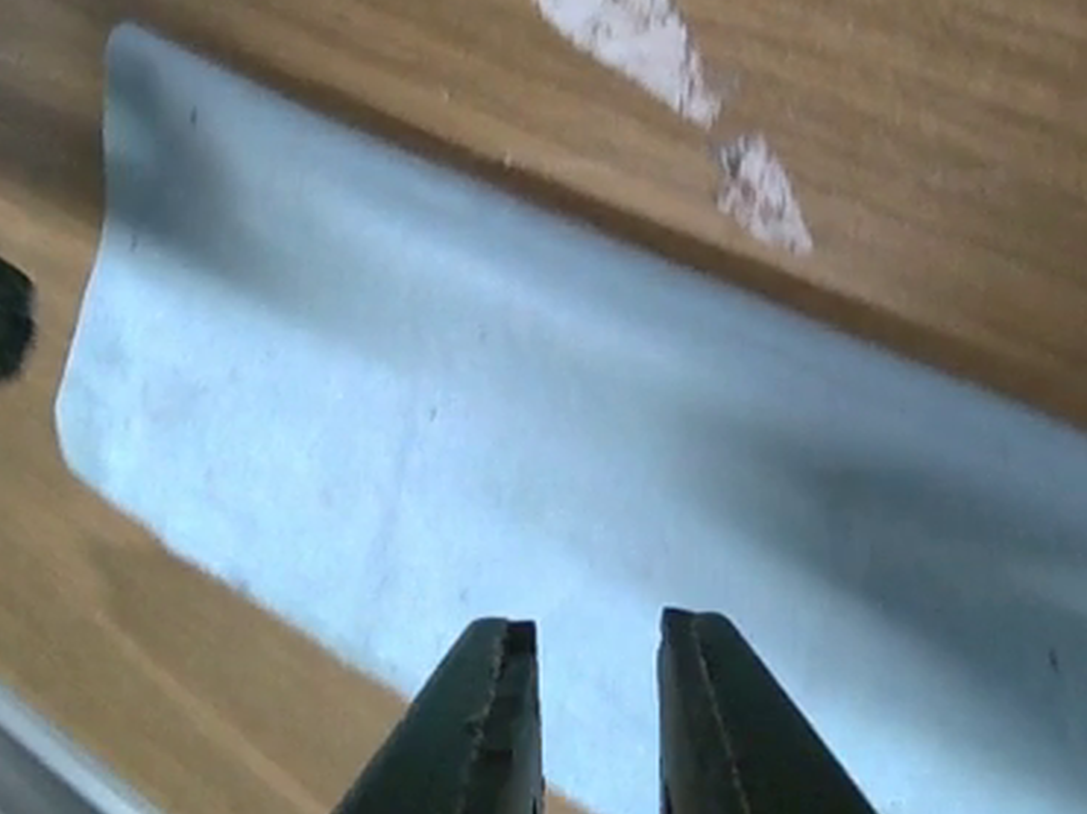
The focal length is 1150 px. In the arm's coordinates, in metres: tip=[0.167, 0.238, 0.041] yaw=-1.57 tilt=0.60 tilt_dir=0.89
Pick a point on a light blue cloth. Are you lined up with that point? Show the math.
Light blue cloth: pixel (408, 405)
Spot straight below the gripper: (730, 569)
Error right in the picture ≈ -0.042 m
Error up in the picture ≈ 0.015 m
Picture right, in the arm's axes = (cos(yaw), sin(yaw)) = (cos(-1.57), sin(-1.57)) = (0.001, -1.000)
Picture up, in the arm's axes = (-sin(yaw), cos(yaw)) = (1.000, 0.001)
Move = error right * picture right + error up * picture up = -0.042 * (0.001, -1.000) + 0.015 * (1.000, 0.001) = (0.015, 0.042) m
Target = tip + move = (0.167, 0.238) + (0.015, 0.042) = (0.182, 0.280) m
Length of the move = sqrt(0.015^2 + 0.042^2) = 0.045 m
Lined up (within 0.02 m)? 0.045 >= 0.02, so no
